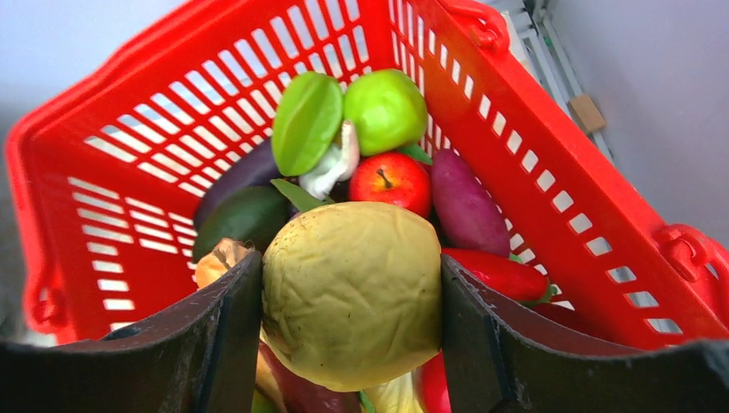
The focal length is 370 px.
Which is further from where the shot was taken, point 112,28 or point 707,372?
point 112,28

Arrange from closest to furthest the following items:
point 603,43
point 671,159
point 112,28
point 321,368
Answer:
1. point 321,368
2. point 671,159
3. point 603,43
4. point 112,28

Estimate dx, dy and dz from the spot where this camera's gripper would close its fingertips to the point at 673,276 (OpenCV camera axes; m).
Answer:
(0.147, 0.011, 0.021)

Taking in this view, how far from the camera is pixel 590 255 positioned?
224 mm

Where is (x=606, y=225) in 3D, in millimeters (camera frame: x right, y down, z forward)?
(128, 9, 195)

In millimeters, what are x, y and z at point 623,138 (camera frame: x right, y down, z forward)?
(287, -78, 407)

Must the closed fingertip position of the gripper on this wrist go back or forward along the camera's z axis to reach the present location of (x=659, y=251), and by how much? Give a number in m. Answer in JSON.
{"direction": "forward", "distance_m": 0.024}

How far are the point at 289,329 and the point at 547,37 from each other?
1.746 ft

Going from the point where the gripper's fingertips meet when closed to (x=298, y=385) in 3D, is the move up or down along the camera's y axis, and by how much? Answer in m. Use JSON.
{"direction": "down", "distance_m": 0.091}

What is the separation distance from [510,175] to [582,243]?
0.218ft

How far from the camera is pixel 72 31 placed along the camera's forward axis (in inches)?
17.03

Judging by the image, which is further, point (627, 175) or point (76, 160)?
point (627, 175)

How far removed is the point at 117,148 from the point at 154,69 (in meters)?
0.092

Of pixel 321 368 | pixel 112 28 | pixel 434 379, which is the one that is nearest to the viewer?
pixel 321 368

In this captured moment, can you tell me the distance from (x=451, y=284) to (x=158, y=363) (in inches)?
3.30

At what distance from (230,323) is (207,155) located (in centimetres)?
31.0

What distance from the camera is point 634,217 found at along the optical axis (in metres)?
0.179

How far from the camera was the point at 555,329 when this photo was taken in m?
0.078

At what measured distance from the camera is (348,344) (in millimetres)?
115

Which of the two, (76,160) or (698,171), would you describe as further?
(698,171)

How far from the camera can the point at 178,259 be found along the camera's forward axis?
0.344 meters

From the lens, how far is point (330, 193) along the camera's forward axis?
355 millimetres

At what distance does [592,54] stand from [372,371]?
0.459 m

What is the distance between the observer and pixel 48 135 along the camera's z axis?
0.885 ft

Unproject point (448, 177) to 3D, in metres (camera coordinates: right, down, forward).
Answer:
(0.069, -0.026, 0.308)

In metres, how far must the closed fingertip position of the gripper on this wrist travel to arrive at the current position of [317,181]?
0.204

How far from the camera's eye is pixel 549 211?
0.241 meters
